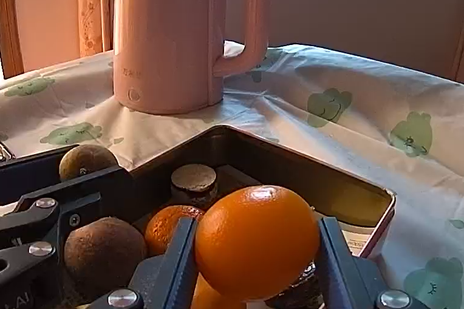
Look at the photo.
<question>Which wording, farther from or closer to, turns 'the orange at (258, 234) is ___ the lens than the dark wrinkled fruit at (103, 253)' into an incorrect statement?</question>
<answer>Farther from.</answer>
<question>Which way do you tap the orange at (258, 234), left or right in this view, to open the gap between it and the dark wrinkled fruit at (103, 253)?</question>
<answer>Right.</answer>
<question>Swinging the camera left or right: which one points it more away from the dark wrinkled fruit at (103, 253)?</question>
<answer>Right.</answer>
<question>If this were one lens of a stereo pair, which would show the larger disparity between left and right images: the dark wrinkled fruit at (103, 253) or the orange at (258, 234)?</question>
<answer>The orange.</answer>
